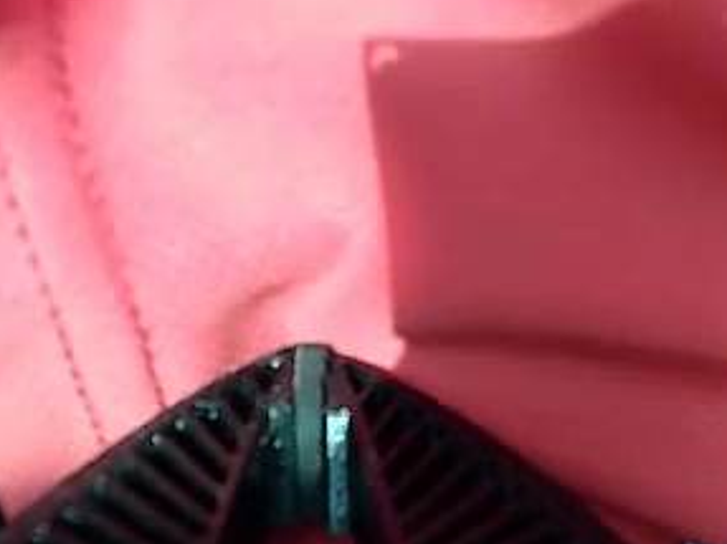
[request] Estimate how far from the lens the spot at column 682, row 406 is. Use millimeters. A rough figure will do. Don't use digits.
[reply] One hundred twenty-seven millimetres.
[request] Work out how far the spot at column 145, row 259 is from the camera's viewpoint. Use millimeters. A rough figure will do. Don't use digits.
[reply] One hundred nineteen millimetres.
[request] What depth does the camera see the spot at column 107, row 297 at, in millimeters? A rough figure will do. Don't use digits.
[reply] One hundred nineteen millimetres.
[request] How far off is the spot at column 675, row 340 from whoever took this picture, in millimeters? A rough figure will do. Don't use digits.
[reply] One hundred twenty-four millimetres.
